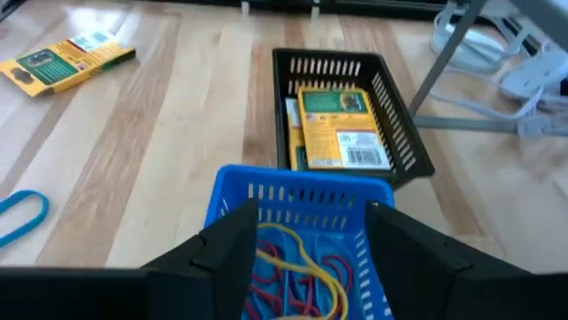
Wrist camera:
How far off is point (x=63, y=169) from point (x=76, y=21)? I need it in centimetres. about 25.9 centimetres
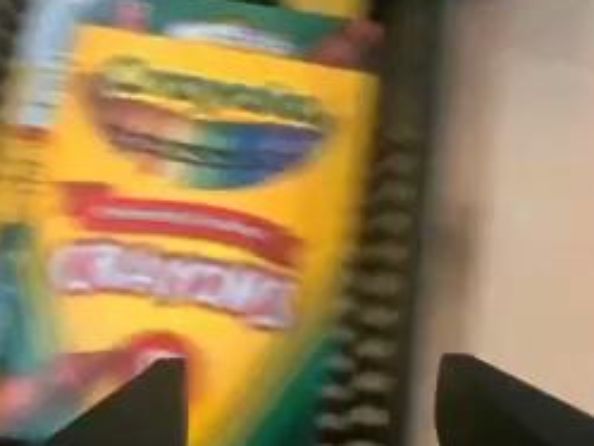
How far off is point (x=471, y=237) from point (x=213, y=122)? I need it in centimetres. about 7.7 centimetres
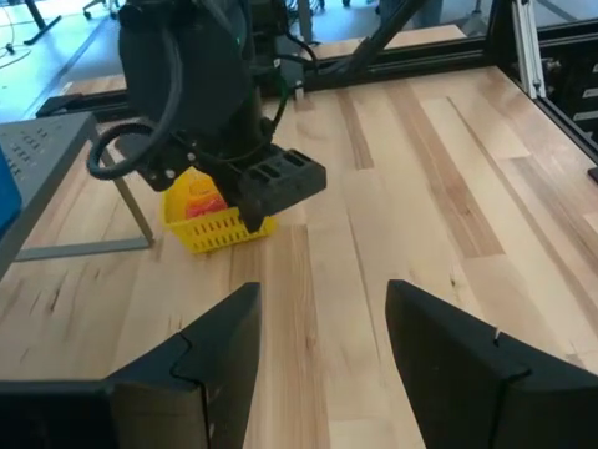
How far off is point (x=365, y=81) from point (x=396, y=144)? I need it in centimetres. about 17.8 centimetres
